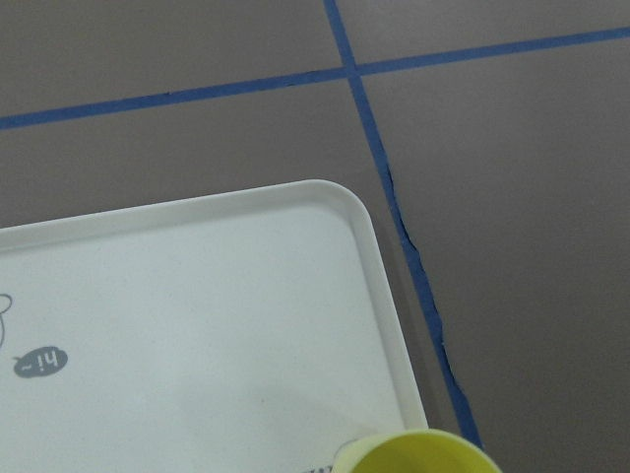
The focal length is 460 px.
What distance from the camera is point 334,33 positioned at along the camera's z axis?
34.8 centimetres

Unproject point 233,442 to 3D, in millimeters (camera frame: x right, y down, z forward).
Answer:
(-45, 113, 253)

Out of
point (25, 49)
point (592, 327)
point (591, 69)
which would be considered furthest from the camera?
point (591, 69)

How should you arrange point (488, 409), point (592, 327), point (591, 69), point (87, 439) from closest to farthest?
point (87, 439)
point (488, 409)
point (592, 327)
point (591, 69)

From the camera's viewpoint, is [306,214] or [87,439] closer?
[87,439]

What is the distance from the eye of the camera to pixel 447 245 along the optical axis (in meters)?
0.303

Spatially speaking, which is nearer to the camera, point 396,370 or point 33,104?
point 396,370

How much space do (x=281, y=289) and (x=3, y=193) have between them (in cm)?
18.5

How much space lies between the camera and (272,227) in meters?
0.294

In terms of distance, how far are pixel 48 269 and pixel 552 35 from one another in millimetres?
406

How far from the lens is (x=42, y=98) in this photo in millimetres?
309

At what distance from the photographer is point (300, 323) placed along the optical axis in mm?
277

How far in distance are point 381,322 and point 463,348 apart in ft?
0.175

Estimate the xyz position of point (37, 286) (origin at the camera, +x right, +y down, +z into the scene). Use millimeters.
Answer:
(-164, 28, 269)

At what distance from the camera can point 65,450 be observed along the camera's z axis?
244mm

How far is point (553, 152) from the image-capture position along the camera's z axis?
33.3cm

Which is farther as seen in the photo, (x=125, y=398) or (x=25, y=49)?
(x=25, y=49)

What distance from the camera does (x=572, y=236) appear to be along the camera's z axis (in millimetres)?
313

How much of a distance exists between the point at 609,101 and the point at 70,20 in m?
0.409

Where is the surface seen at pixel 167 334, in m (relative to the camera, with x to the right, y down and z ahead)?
(-0.086, 0.056, 0.268)

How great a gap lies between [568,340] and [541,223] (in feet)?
0.260

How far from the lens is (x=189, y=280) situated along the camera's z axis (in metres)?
0.279

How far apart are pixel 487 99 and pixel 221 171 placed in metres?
0.204
